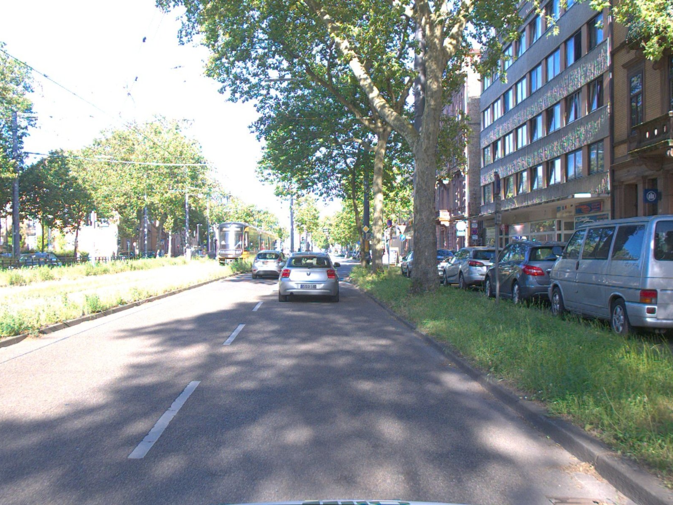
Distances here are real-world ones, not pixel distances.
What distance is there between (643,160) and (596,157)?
244 inches

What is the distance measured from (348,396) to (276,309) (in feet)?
34.3

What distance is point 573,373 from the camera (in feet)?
21.6

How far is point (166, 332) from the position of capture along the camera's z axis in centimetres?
1253

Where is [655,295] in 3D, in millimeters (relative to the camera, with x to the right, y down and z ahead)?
(4533, 584, 9771)

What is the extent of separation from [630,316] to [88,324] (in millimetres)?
10071

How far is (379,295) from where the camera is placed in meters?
20.9

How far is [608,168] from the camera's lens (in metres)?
30.2

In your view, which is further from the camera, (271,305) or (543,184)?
(543,184)

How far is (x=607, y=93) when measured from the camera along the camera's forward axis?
30207 millimetres

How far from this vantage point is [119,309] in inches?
641

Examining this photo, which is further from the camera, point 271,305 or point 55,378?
point 271,305

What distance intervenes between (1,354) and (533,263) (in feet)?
36.8

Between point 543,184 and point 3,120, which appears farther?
point 3,120

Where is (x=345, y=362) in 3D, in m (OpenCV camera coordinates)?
(0.12, 1.46, 9.46)

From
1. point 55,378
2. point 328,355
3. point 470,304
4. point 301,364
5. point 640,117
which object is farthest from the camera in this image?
point 640,117

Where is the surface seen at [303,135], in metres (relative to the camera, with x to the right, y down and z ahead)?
(-1.75, -5.82, 35.49)

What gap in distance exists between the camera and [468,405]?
23.0 feet

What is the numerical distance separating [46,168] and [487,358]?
198ft

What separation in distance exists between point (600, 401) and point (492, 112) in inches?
1827

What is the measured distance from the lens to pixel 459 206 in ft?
203

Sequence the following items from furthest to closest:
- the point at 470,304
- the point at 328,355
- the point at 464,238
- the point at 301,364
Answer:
1. the point at 464,238
2. the point at 470,304
3. the point at 328,355
4. the point at 301,364

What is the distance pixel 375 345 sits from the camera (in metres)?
11.2
